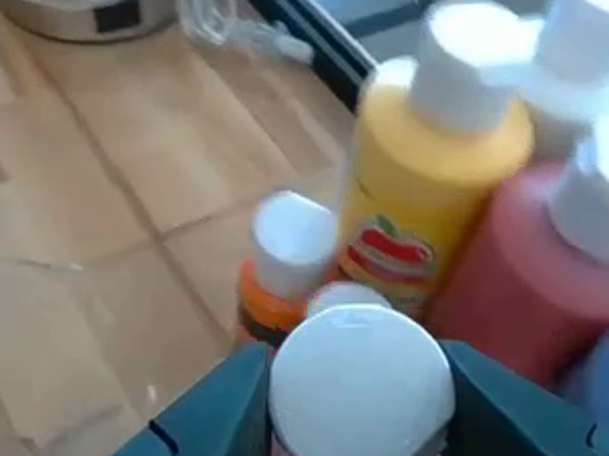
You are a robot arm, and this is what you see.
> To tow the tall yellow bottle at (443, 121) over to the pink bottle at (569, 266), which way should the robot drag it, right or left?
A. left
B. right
B
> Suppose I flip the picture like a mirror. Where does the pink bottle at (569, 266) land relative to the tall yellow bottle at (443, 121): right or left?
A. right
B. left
B
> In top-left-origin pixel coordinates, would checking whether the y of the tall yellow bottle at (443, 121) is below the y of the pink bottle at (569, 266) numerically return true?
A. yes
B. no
A
